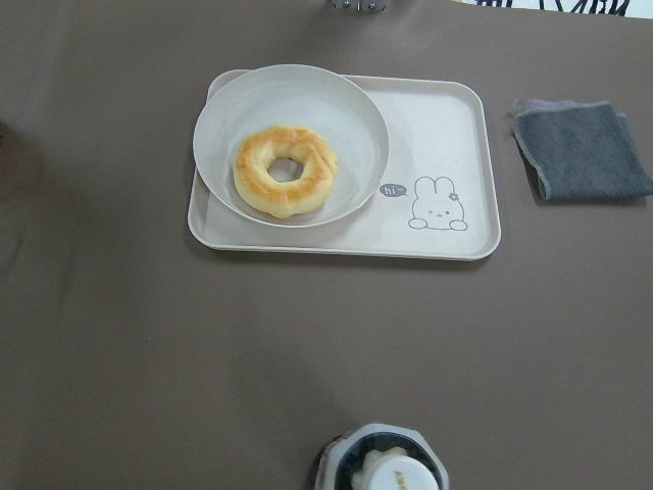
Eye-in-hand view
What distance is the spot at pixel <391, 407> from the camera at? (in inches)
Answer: 15.9 in
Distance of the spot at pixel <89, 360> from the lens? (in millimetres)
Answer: 406 mm
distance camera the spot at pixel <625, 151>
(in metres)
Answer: 0.519 m
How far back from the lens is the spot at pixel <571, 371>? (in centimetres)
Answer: 42.5 cm
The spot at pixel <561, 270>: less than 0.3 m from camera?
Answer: no
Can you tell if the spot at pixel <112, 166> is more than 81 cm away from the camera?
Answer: no
